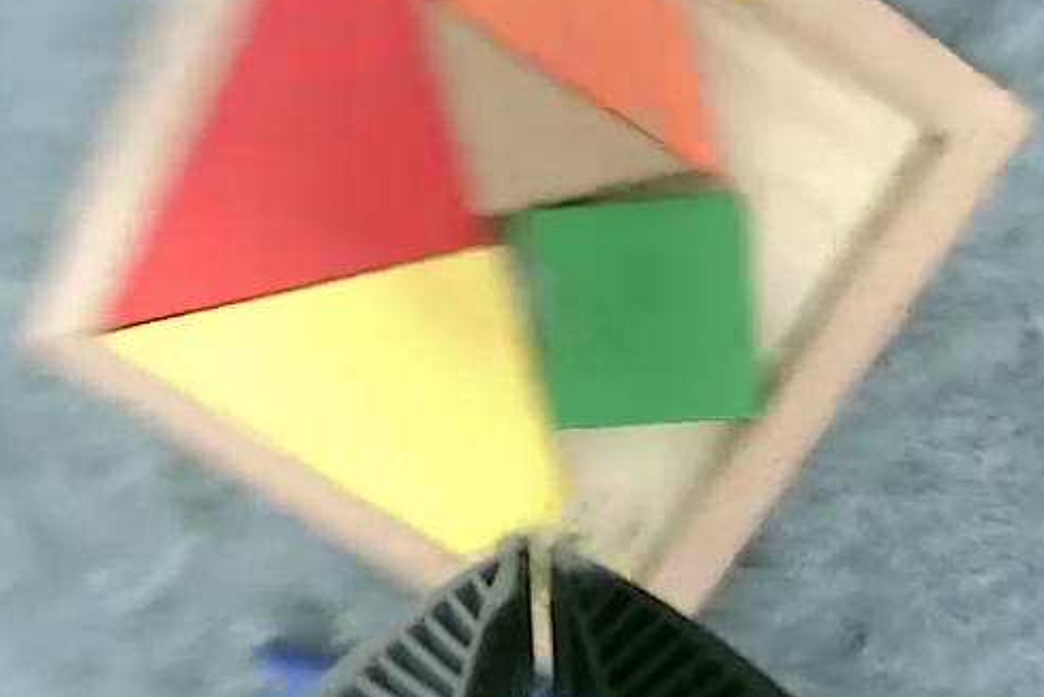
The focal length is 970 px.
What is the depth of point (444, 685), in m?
0.100
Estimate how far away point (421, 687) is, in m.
0.099
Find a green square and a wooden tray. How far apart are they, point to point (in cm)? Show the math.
Green square: pixel (642, 303), depth ≈ 14.4 cm
Wooden tray: pixel (948, 127), depth ≈ 13.5 cm
Gap across the image ≈ 4.8 cm
Depth gap = 14.4 − 13.5 = 0.9 cm
Total distance = √(gap across the image² + depth gap²) = √(4.8² + 0.9²) = 4.9 cm
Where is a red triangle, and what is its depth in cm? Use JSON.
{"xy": [296, 153], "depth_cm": 14.0}
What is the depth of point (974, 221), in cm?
14.2
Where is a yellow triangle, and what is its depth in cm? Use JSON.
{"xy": [382, 397], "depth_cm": 15.0}
